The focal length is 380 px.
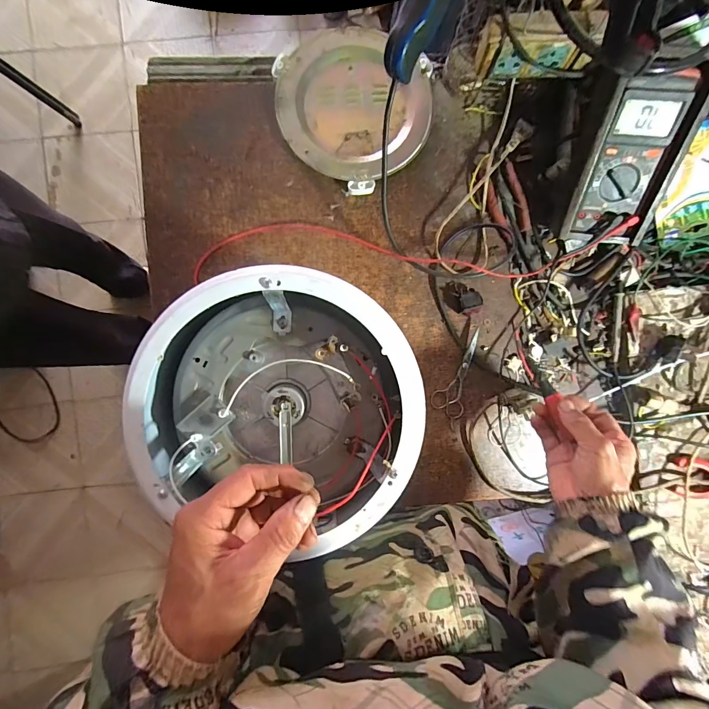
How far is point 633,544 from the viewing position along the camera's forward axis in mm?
333

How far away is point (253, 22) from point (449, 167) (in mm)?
1218

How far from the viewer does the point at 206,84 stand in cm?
49.4

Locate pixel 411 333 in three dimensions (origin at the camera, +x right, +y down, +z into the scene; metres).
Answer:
(0.079, -0.029, 0.521)

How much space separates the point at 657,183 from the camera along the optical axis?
1.465 ft

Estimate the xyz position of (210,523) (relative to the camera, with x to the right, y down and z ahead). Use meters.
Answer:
(-0.091, 0.107, 0.238)

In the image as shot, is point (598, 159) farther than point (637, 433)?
No

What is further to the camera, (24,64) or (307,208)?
(24,64)

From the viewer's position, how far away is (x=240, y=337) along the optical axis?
1.203ft

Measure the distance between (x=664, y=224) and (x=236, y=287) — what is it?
552 mm

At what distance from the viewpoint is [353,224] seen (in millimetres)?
513

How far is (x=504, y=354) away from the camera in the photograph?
526mm

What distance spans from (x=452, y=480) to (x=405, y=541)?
0.16 metres

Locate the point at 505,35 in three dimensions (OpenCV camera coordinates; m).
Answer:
(0.154, -0.326, 0.386)

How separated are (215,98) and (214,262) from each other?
21.2 cm

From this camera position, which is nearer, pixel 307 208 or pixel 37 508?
pixel 307 208

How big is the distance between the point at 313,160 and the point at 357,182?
0.06 meters

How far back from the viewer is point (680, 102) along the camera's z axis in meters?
0.41

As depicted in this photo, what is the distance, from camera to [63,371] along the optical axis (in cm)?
114.2

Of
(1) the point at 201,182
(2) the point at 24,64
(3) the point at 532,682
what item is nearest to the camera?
(3) the point at 532,682

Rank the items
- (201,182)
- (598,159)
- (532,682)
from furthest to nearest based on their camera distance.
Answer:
(201,182)
(598,159)
(532,682)

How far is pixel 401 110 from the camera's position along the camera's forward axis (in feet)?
1.67

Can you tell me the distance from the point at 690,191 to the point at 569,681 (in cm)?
55.8
